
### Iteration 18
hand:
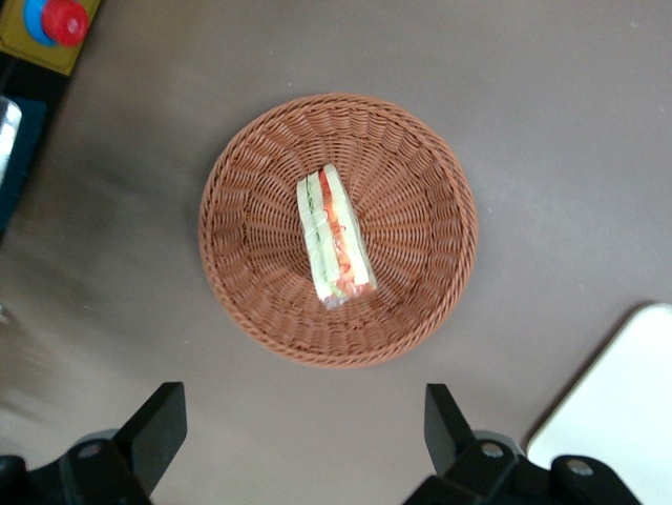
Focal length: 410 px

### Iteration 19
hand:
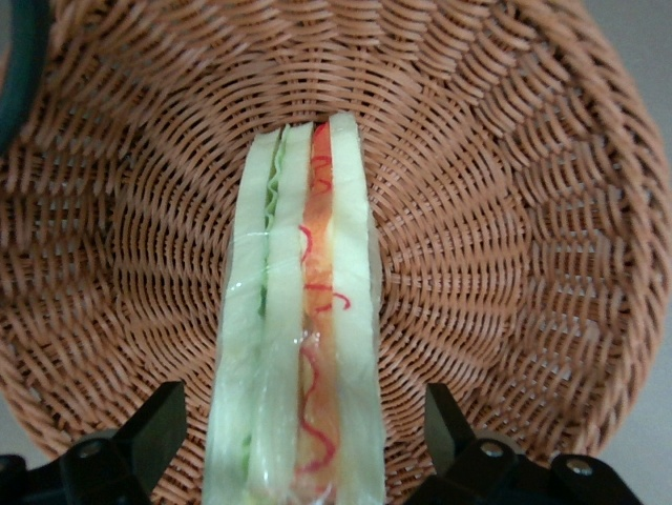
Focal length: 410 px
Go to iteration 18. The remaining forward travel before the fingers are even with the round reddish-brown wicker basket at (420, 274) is 311 millimeters.
